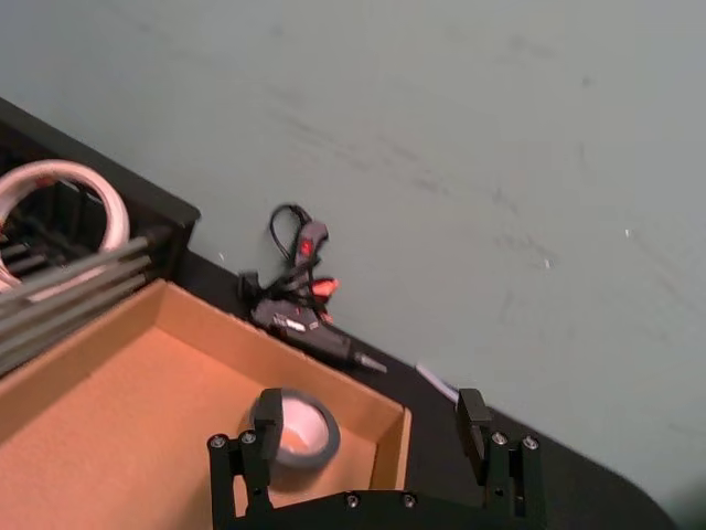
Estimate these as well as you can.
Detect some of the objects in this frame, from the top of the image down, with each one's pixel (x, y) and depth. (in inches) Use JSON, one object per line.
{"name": "white cable", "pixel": [19, 182], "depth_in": 11.2}
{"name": "black plastic crate", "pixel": [61, 223], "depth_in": 13.0}
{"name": "gray metal rod", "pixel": [59, 276], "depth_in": 8.6}
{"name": "gray metal rod", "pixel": [108, 297], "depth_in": 10.5}
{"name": "black glue gun", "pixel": [292, 309], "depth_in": 14.3}
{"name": "gray metal rod", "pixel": [21, 317], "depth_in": 8.1}
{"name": "gray metal rod", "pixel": [17, 358], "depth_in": 8.6}
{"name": "white cable", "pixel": [449, 392], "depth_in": 16.0}
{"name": "cardboard box", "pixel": [110, 427], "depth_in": 9.6}
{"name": "gray tape roll", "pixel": [285, 457], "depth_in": 9.6}

